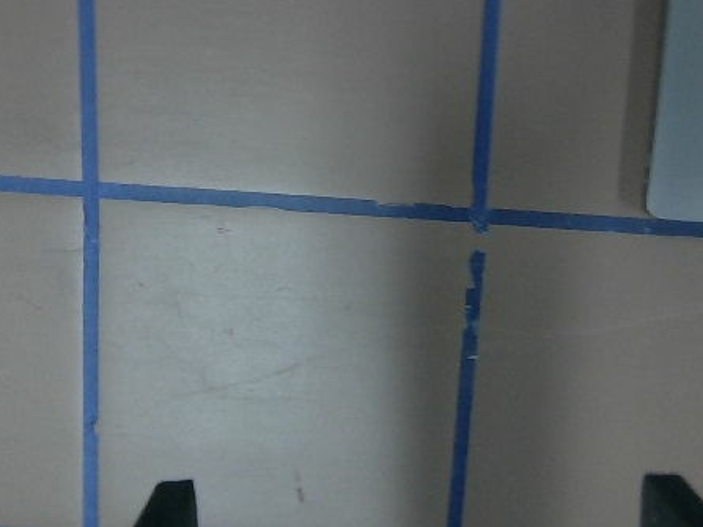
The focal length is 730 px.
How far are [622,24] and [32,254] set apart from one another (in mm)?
388

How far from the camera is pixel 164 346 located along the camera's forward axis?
0.473 meters

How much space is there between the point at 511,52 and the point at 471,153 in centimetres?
6.4

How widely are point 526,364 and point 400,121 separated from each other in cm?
17.5

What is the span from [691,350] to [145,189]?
14.17 inches

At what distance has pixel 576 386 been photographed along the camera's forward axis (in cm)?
47.5

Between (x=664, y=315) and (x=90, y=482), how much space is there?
39.0 cm

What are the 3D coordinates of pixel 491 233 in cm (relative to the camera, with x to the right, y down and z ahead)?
(8.7, -1.9, 45.4)

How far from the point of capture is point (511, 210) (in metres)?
0.451

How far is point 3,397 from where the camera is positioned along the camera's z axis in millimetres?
482

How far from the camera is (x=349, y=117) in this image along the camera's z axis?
0.440 m

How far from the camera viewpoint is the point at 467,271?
46.0 centimetres

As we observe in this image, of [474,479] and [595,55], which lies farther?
[474,479]

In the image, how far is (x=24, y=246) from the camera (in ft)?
1.509

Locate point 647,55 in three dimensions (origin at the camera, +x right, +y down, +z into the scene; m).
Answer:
(0.177, -0.124, 0.429)

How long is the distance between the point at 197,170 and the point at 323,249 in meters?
0.092

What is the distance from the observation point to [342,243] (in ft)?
1.499

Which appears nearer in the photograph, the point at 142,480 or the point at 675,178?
the point at 675,178

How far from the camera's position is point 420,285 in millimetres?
462

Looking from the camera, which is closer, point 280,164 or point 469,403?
point 280,164

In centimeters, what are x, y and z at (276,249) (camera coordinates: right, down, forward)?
(-4.7, -0.9, 45.9)
